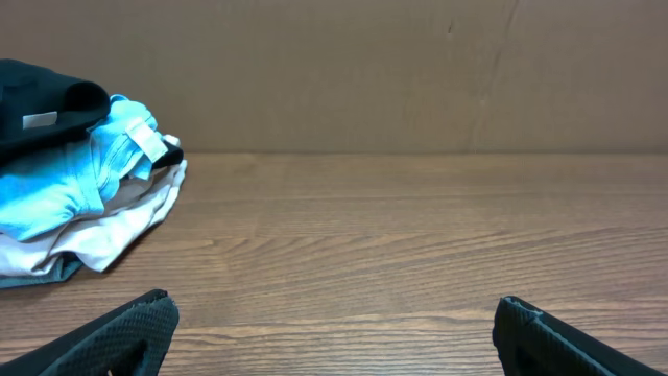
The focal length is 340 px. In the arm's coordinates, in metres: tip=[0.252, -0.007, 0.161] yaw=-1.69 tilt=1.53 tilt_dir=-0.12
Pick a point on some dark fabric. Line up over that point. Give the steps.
Dark fabric: at (38, 92)
Where the gripper would land: below the image
Gap right in the image ~ -0.293 m
Gap up in the image ~ 0.265 m
Image right, in the arm's axes = (cos(yaw), sin(yaw)) = (cos(-1.69), sin(-1.69)) = (-0.119, -0.993)
Image up, in the arm's axes = (-sin(yaw), cos(yaw)) = (0.993, -0.119)
Move = gap right * image right + gap up * image up = -0.293 * (-0.119, -0.993) + 0.265 * (0.993, -0.119) = (0.298, 0.259) m
New position = tip + move = (0.252, -0.007) + (0.298, 0.259) = (0.550, 0.252) m
Length of the move = sqrt(0.298**2 + 0.259**2) = 0.395 m
Lined up to begin with (within 0.02 m)? 0.395 >= 0.02, so no
